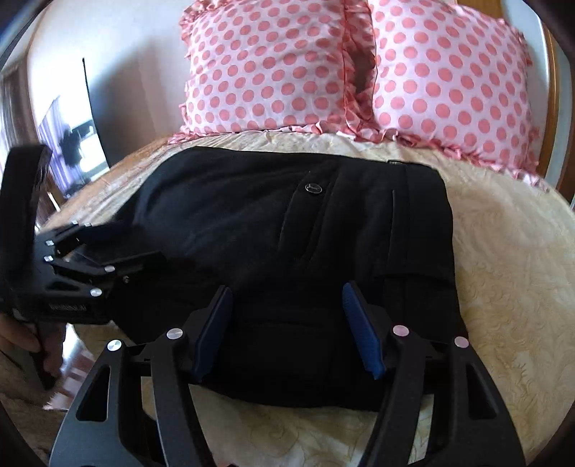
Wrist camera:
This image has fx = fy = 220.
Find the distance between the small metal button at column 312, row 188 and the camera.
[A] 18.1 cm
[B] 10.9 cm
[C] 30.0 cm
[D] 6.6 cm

A

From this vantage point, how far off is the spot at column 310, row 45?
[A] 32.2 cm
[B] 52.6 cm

A

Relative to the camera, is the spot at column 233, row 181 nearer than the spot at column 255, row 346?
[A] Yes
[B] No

B

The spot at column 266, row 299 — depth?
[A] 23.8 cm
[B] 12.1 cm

B

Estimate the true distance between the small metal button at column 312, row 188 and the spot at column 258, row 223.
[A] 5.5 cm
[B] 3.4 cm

A

